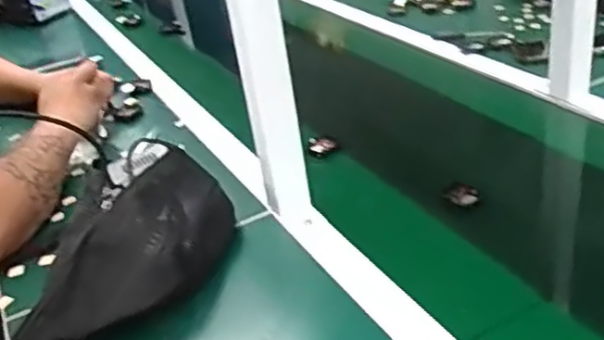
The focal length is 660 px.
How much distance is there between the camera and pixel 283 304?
788 mm

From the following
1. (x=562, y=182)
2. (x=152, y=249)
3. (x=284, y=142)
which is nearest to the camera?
(x=152, y=249)

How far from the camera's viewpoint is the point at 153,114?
1083mm

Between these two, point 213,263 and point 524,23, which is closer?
point 213,263

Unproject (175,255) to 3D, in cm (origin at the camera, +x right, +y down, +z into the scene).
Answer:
(-12.0, 8.1, 63.0)

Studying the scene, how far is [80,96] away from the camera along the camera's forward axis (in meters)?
1.002

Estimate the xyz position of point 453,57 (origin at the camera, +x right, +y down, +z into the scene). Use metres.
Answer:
(0.259, -0.192, 1.121)

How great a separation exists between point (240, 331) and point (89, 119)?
424 millimetres

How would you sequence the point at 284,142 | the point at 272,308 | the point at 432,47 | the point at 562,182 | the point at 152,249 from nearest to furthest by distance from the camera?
the point at 152,249
the point at 284,142
the point at 272,308
the point at 562,182
the point at 432,47

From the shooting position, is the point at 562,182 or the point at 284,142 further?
the point at 562,182

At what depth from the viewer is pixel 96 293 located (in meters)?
0.608

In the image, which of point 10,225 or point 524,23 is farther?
point 524,23

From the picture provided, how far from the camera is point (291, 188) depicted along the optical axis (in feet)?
2.390

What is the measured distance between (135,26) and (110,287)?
3.520ft

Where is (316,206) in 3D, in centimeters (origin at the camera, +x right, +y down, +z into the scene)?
(1.6, 4.0, 73.7)

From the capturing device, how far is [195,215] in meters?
0.684

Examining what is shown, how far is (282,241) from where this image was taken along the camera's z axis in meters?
0.771

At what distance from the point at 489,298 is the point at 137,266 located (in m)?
0.323

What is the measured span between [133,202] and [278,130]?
16.6 centimetres

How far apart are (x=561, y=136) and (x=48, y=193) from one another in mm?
707

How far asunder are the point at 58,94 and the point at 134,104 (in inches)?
5.91

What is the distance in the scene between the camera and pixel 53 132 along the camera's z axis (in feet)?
3.065

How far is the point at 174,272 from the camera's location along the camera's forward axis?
2.048ft
